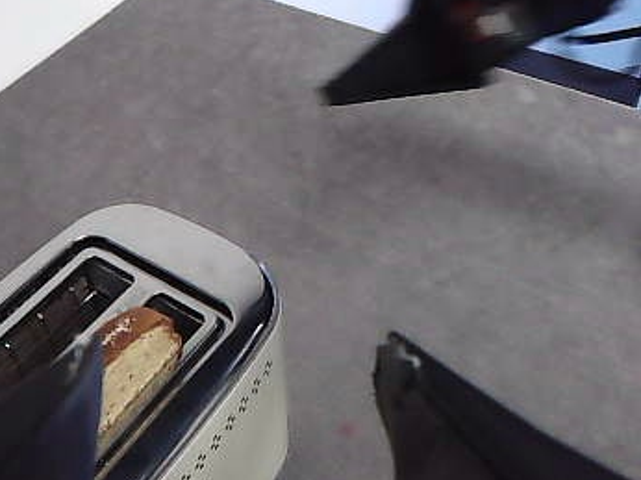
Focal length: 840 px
Your fingertips get to the toaster if you move the hand 2.8 centimeters left, 21.2 centimeters down and 24.0 centimeters forward.
Right now, the bread is 29.4 centimeters from the gripper tips.
